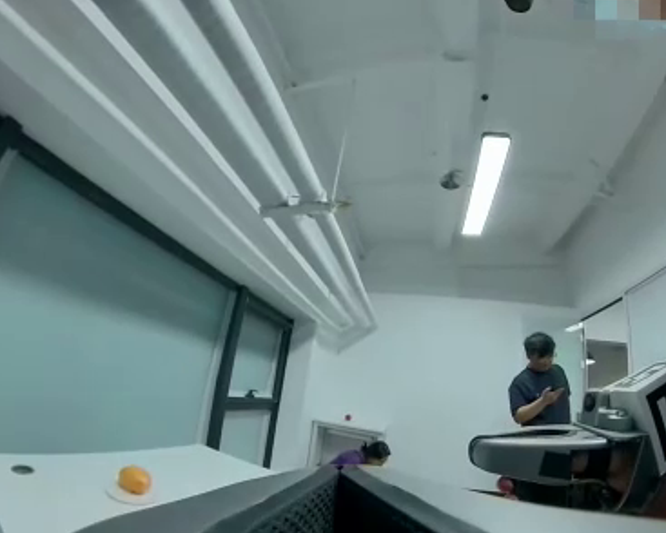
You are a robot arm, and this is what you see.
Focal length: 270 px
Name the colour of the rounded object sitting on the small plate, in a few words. Orange-yellow
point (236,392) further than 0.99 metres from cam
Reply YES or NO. YES.
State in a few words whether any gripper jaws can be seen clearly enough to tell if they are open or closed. No, not clearly visible
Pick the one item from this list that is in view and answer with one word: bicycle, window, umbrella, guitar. Window
